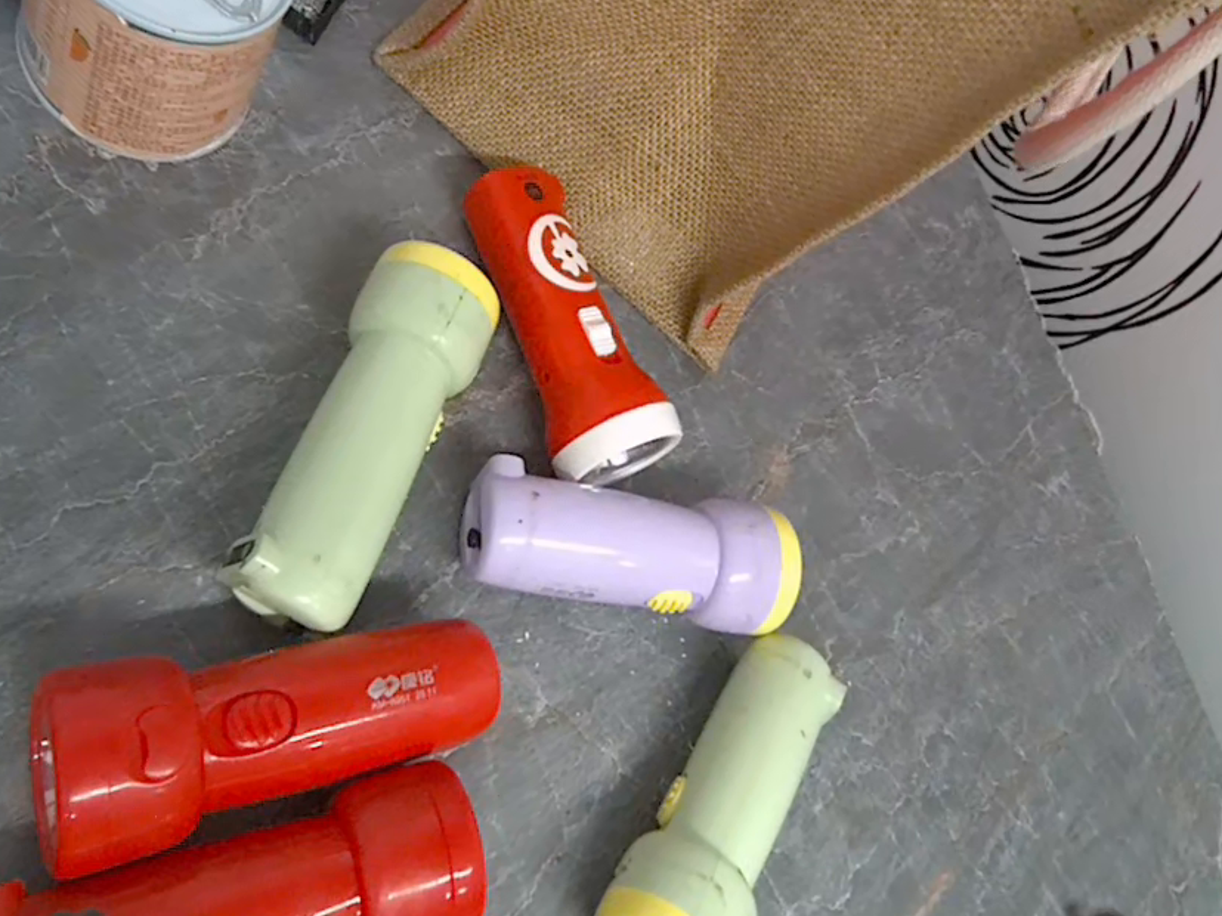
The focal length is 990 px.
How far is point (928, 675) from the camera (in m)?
0.439
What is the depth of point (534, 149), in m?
0.402
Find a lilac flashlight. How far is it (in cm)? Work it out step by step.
Pixel: (708, 563)
Edge pixels: (462, 513), (800, 581)
Apparent span = √((800 - 462)² + (581 - 513)²) = 345 px
Real span ≈ 12.3 cm
Distance = focal length × real span / apparent span = 990 × 12.3 / 345 = 35.3 cm
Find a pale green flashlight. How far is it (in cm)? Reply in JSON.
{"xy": [678, 901], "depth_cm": 29.3}
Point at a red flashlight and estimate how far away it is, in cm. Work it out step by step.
Pixel: (157, 748)
Edge pixels: (33, 783), (496, 661)
Apparent span = √((496 - 33)² + (783 - 661)²) = 479 px
Real span ≈ 12.0 cm
Distance = focal length × real span / apparent span = 990 × 12.0 / 479 = 24.8 cm
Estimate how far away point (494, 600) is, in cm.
34.1
